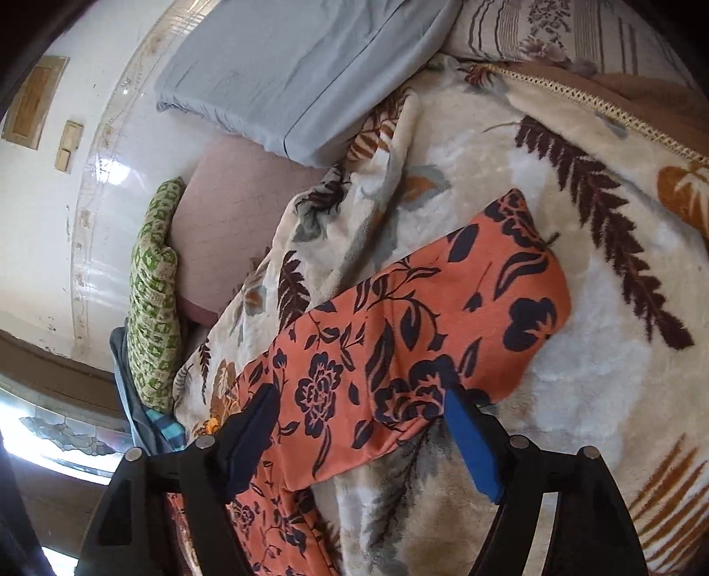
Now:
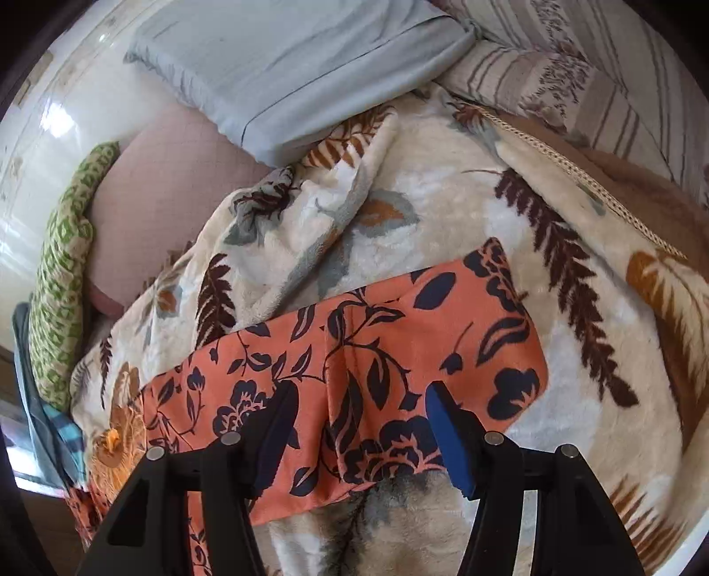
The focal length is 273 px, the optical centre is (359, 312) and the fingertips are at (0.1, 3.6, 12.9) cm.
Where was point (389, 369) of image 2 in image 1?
[421, 315]
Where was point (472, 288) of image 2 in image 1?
[491, 233]
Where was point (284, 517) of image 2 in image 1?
[344, 471]
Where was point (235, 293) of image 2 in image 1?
[307, 281]
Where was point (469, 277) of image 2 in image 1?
[489, 224]
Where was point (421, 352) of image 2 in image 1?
[449, 298]
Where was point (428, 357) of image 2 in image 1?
[455, 301]
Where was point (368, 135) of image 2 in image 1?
[396, 119]
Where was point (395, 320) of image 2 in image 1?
[431, 275]
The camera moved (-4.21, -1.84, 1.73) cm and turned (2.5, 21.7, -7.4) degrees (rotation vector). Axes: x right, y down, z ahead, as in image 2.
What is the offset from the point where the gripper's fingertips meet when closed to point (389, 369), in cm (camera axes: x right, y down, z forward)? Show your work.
Same point in image 1: (421, 315)
Lens distortion: small
With the camera's turn undone = (421, 315) rotated by (-2.5, -21.7, 7.4) degrees = (315, 328)
Parallax in x = 315 - 389 = -74 px
Pixels from centre = 315 - 359 = -44 px
Depth = (focal length × move right - pixels from centre × move ahead) / parallax = (273 × (-4.21) - (-44) × 1.73) / (-74) = (-1149.33 - (-76.12)) / (-74) = -1073.21 / (-74) = 14.5 cm
Right of the camera = (x - centre x) × depth / focal length = (389 - 359) × 14.5 / 273 = 1.6 cm
Down from the camera = (y - centre y) × depth / focal length = (369 - 312) × 14.5 / 273 = 3.0 cm
From the fingertips = (right, down, depth) - fingertips = (1.6, 3.0, 14.5) - (0.1, 3.6, 12.9) = (1.5, -0.6, 1.6) cm
Is that point where the fingertips would close? no
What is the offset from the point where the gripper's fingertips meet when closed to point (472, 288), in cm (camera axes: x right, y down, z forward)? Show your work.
Same point in image 1: (491, 233)
Lens distortion: too large to triangulate
Depth by eye ≈ 14.4 cm
Right of the camera ≈ 6.4 cm
Down from the camera ≈ -1.3 cm
From the fingertips = (right, down, depth) - fingertips = (6.4, -1.3, 14.4) - (0.1, 3.6, 12.9) = (6.3, -4.9, 1.5) cm
Is that point where the fingertips would close? no
